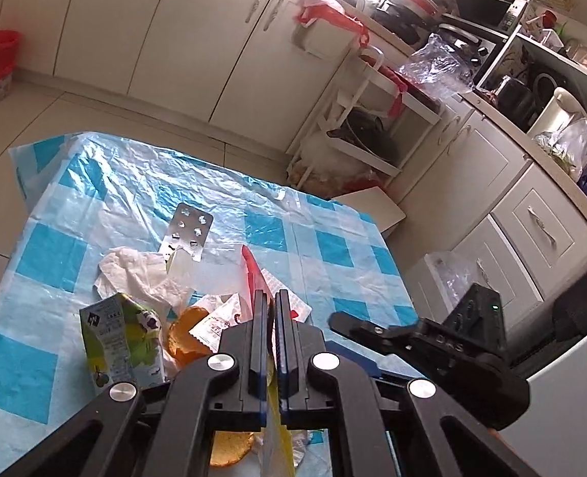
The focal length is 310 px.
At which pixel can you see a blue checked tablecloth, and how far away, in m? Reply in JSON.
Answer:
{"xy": [64, 256], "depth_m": 0.217}

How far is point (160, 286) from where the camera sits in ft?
0.777

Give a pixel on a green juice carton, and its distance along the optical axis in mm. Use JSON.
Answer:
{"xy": [120, 340], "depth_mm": 175}

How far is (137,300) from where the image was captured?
226 millimetres

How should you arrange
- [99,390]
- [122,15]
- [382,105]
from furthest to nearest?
[382,105] > [122,15] > [99,390]

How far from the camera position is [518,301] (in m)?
0.672

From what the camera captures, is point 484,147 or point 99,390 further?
point 484,147

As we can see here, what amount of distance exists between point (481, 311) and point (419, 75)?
1.049 meters

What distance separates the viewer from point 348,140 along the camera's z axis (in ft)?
3.593

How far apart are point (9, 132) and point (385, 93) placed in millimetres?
1435

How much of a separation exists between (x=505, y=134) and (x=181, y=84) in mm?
1172

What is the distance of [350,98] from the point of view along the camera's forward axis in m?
1.012

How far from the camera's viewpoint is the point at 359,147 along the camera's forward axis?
3.610ft

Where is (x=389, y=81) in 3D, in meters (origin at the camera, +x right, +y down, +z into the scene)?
(0.323, -0.504, 0.900)

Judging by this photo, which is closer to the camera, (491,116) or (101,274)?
(101,274)

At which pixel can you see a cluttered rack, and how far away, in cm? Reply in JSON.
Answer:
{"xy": [369, 118], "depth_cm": 116.4}

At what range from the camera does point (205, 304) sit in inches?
9.92

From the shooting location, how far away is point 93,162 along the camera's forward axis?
29.6 centimetres

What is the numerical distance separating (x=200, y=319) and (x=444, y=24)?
177.6 centimetres

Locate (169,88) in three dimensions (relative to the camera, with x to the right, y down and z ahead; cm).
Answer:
(-47.7, -58.1, 105.4)

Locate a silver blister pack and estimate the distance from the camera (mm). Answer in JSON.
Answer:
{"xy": [188, 232], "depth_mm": 317}
